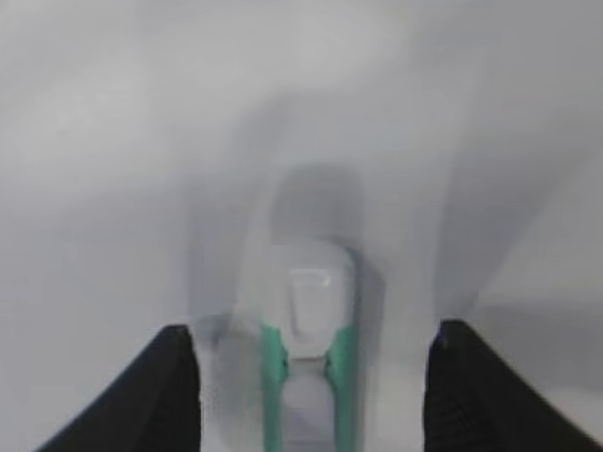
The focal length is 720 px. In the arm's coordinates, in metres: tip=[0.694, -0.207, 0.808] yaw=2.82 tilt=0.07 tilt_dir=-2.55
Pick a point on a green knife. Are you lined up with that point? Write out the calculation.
Green knife: at (312, 398)
Spot straight below the gripper: (309, 343)
Gap right in the picture ≈ -0.001 m
Gap up in the picture ≈ -0.008 m
Picture right, in the arm's axes = (cos(yaw), sin(yaw)) = (cos(2.82), sin(2.82)) = (-0.949, 0.316)
Picture up, in the arm's axes = (-sin(yaw), cos(yaw)) = (-0.316, -0.949)
Move = gap right × picture right + gap up × picture up = -0.001 × (-0.949, 0.316) + (-0.008) × (-0.316, -0.949) = (0.003, 0.007) m
Target = tip + move = (0.694, -0.207) + (0.003, 0.007) = (0.697, -0.200) m
Length of the move = √(0.003² + 0.007²) = 0.008 m
Lined up (within 0.02 m)? 0.008 < 0.02, so yes
